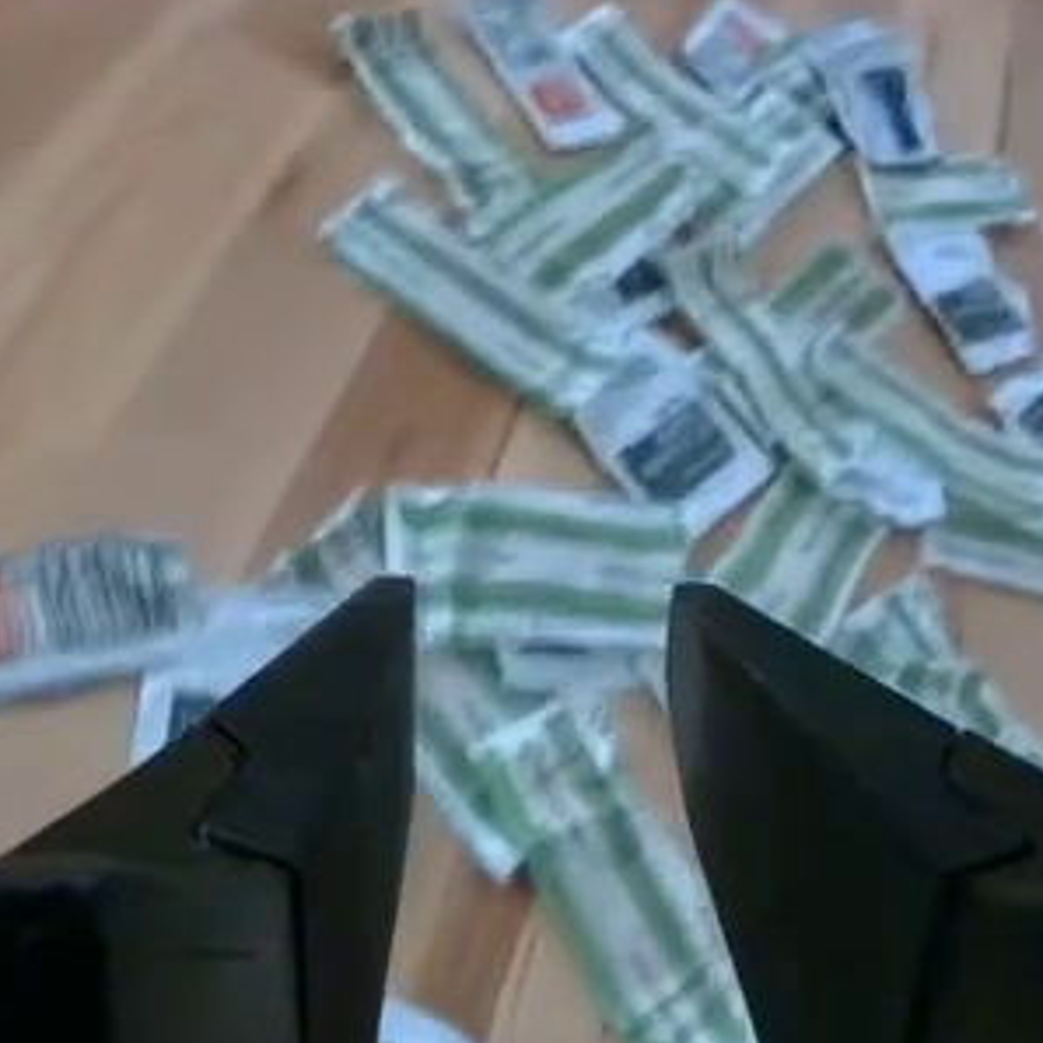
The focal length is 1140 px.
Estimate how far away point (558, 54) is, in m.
0.379
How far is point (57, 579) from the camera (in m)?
0.237
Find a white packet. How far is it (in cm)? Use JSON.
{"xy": [974, 302], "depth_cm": 39.4}
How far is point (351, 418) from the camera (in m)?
0.282
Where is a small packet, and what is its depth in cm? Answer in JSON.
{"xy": [579, 124], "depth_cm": 36.5}
